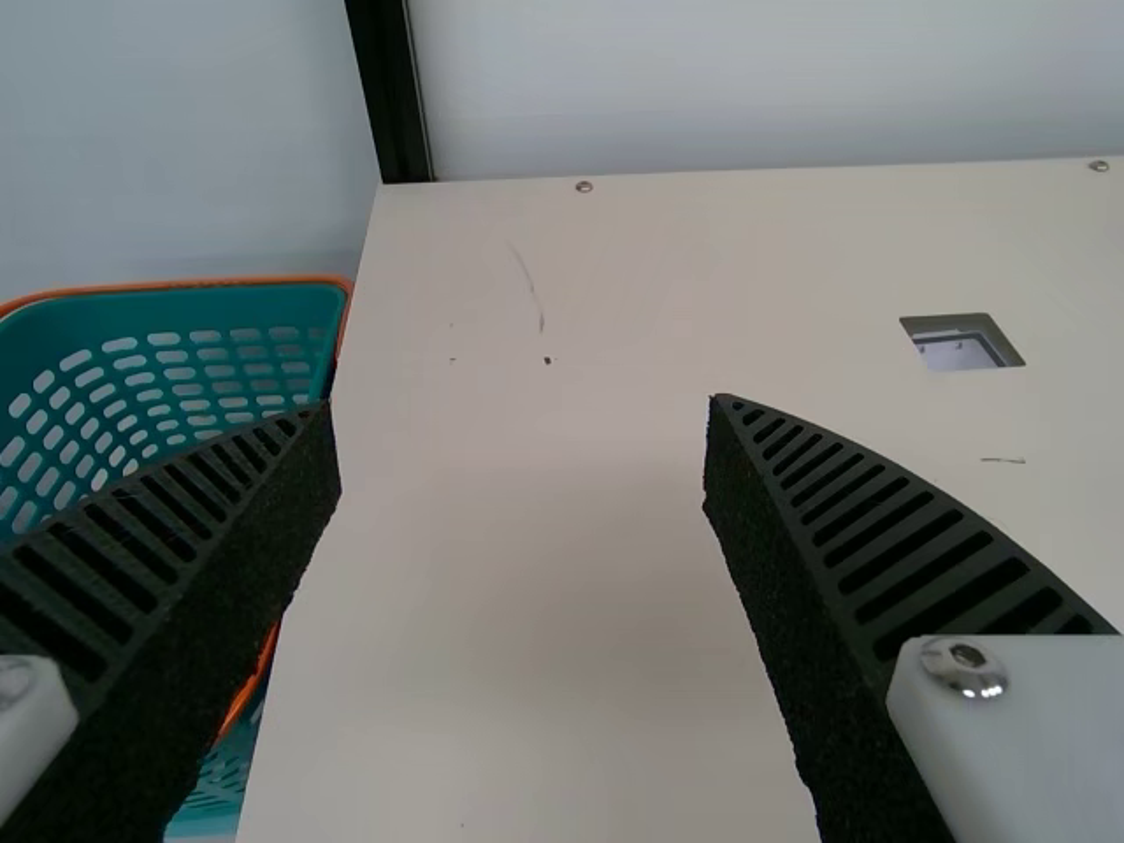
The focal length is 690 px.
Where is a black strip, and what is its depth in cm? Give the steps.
Pixel: (404, 123)
Endpoints: (364, 95), (417, 85)
Size in the image = √((417 − 364)² + (95 − 85)²) = 54 px
True size ≈ 4.1 cm
Distance from the camera = focal length × true size ÷ size in the image = 690 × 4.1 ÷ 54 = 52.4 cm
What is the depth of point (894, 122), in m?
0.606
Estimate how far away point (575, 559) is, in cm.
33.2
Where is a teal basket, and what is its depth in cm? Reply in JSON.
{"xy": [123, 378], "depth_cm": 57.6}
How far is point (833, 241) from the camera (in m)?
0.505
